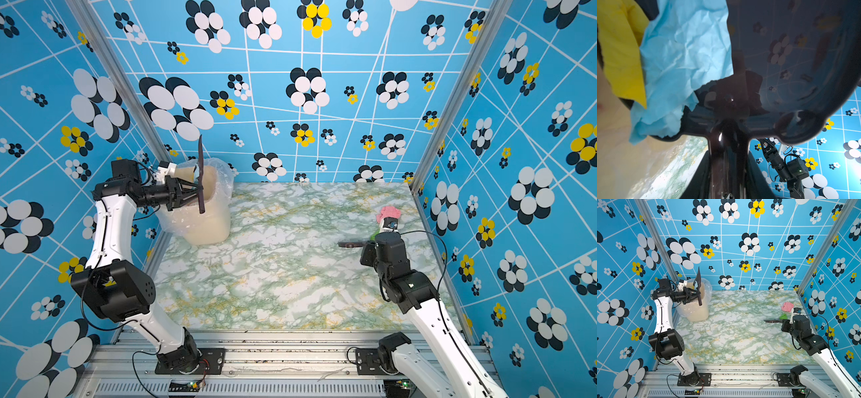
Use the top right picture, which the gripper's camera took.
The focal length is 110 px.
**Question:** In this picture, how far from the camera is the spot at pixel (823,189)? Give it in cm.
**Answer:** around 74.8 cm

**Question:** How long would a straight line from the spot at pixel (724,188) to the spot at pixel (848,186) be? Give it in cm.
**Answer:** around 103.4 cm

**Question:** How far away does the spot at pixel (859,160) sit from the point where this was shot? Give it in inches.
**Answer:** around 26.6 in

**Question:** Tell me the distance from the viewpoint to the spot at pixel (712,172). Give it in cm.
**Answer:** around 7.2 cm

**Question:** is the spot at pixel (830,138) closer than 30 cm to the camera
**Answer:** no

